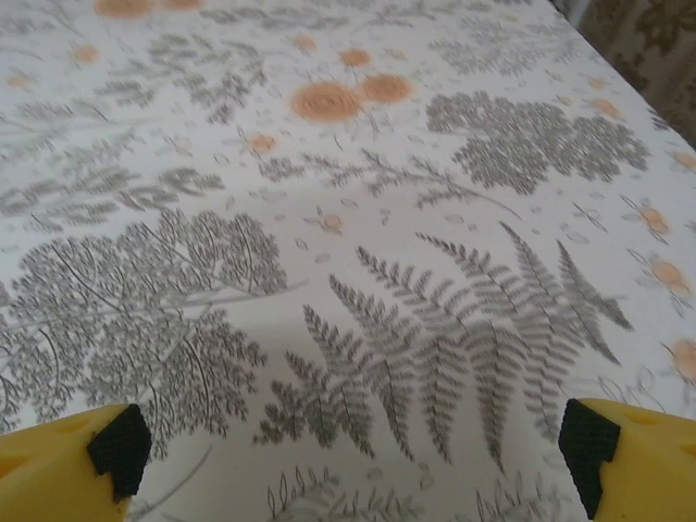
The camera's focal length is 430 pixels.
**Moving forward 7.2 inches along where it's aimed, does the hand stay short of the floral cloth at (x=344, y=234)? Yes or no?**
no

